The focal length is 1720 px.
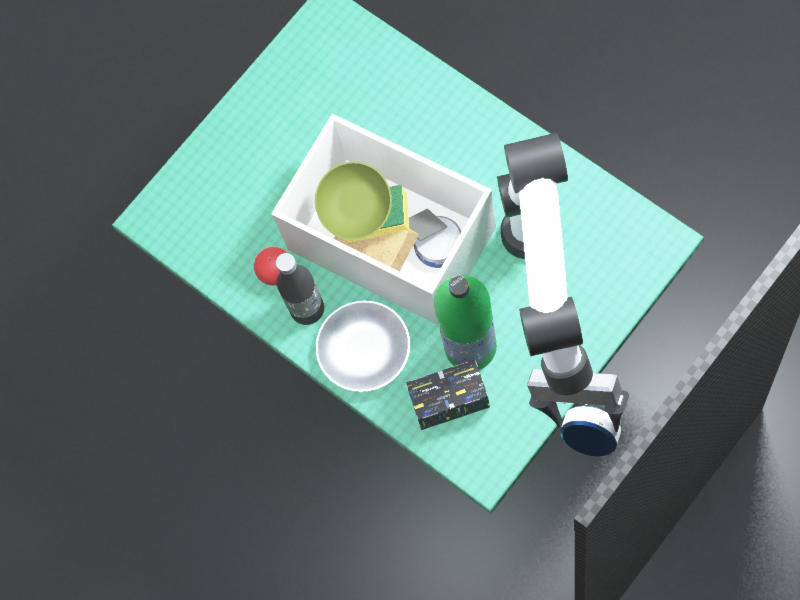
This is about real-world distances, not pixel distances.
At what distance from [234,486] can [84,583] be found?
0.364 m

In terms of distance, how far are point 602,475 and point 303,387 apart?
25.63 inches

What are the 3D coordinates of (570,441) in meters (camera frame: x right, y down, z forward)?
(0.251, 0.209, 2.539)

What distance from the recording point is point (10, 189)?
3.842 metres

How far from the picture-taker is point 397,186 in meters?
2.861

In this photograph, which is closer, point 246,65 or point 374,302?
point 374,302

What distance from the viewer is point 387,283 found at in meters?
2.826

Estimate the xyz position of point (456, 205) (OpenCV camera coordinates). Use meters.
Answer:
(0.096, -0.161, 2.924)

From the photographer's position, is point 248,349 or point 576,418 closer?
point 576,418

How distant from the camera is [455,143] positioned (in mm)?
3005

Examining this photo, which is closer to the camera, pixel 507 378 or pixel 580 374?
pixel 580 374

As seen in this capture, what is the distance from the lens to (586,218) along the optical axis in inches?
115.60

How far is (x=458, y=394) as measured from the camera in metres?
2.785

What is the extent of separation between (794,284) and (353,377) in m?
0.750

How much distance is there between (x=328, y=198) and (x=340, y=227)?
53 mm

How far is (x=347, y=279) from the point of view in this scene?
115.74 inches

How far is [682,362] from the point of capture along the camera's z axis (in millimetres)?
3565
